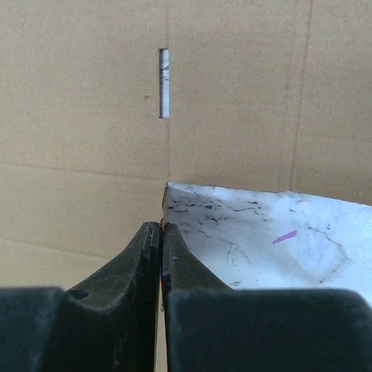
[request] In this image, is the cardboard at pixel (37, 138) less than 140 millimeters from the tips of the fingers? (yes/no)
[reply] Yes
